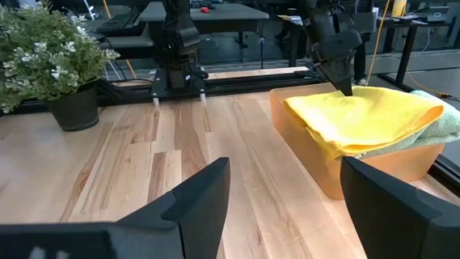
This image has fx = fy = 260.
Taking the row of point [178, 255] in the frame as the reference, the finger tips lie above it.
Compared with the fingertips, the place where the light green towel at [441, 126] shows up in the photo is higher.
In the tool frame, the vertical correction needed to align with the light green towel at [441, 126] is 57 millimeters down.
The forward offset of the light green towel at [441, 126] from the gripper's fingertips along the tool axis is 195 millimeters.
